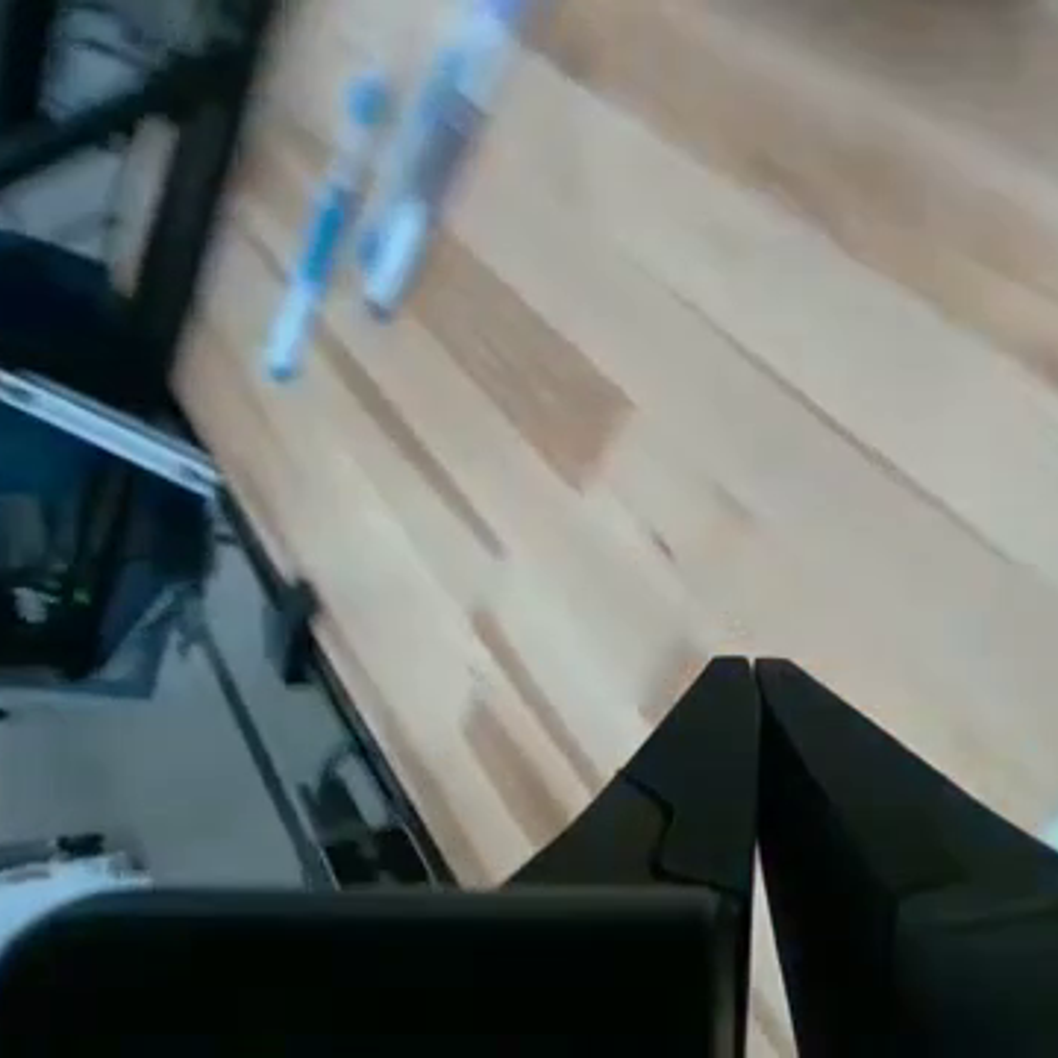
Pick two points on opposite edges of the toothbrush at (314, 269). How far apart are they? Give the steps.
True size ≈ 18.0 cm
Edges: (279, 381), (377, 74)
Size in the image = √((377 - 279)² + (381 - 74)²) = 322 px
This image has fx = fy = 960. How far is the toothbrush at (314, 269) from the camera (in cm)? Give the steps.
Depth = focal length × true size / size in the image = 960 × 18.0 / 322 = 53.7 cm
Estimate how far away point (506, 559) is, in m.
0.414
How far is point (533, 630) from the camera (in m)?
0.401
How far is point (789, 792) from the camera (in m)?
0.083
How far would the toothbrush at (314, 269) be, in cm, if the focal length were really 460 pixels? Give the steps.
Depth = focal length × true size / size in the image = 460 × 18.0 / 322 = 25.7 cm
